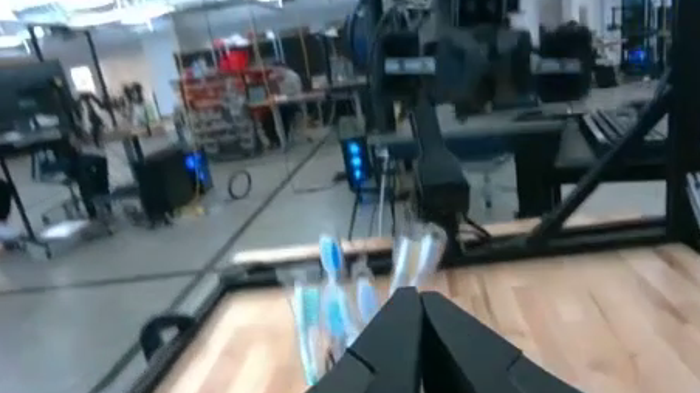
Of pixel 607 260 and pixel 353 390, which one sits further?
pixel 607 260

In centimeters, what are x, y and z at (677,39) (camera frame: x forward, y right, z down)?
(66.7, 44.6, -21.4)

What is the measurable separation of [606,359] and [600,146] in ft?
2.044

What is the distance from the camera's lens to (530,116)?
110.2 cm

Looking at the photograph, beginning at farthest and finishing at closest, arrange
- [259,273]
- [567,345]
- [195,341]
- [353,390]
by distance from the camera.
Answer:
1. [259,273]
2. [195,341]
3. [567,345]
4. [353,390]

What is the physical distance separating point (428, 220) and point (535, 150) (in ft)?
1.449

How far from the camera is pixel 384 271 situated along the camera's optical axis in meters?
0.809

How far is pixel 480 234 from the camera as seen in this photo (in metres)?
0.842

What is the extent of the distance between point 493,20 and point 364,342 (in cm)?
43.5

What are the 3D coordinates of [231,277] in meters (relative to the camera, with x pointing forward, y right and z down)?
(0.851, -0.199, 0.138)

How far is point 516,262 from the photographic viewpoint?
2.554 ft

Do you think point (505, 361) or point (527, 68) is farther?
point (527, 68)

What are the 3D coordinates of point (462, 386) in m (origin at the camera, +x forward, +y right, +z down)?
(0.070, 0.016, 0.027)

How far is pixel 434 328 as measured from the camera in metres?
0.085

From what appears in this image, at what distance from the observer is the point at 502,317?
2.081ft

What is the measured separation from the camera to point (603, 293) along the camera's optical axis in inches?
25.47

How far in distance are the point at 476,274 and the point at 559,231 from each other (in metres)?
0.170

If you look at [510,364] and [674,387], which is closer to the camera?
[510,364]

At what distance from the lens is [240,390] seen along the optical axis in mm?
577

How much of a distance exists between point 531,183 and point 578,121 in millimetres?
279

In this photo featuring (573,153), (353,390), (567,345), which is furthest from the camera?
(573,153)

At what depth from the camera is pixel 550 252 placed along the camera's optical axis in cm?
77.6

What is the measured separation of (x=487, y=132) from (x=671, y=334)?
625 mm
